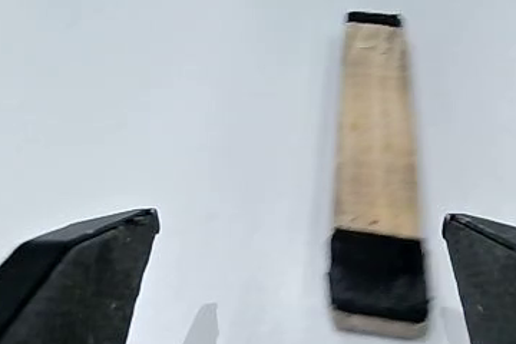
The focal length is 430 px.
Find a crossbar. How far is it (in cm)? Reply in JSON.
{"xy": [376, 145], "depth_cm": 12.6}
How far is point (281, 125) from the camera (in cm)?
15.2
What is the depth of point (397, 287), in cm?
10.8
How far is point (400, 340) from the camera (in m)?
0.11
